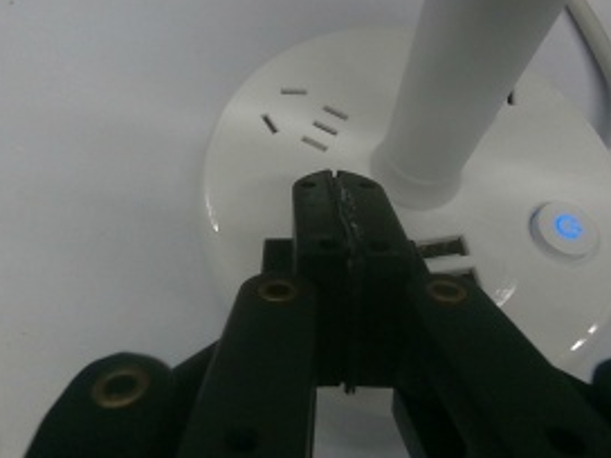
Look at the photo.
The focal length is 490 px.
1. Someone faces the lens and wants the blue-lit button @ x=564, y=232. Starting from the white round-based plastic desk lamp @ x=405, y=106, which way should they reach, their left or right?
Left
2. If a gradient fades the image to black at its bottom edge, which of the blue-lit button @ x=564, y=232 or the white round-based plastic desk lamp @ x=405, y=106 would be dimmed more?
The blue-lit button
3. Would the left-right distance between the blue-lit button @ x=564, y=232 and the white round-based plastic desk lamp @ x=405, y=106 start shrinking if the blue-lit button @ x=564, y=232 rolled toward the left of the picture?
Yes
